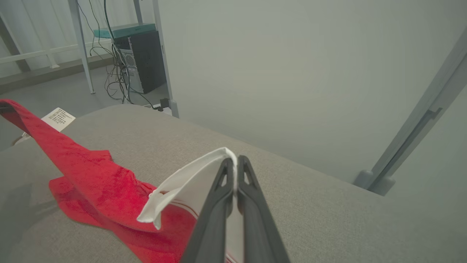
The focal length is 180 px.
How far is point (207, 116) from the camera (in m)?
0.901
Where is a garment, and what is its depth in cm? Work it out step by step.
Pixel: (99, 193)
Edge pixels: (68, 216), (107, 150)
Span in the image = sqrt((107 - 68)^2 + (216 - 150)^2) = 77 px
Actual span: about 14.1 cm
Distance = focal length * actual span / span in the image = 180 * 14.1 / 77 = 33.0 cm
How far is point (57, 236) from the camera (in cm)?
26.4
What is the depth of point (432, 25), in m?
0.389
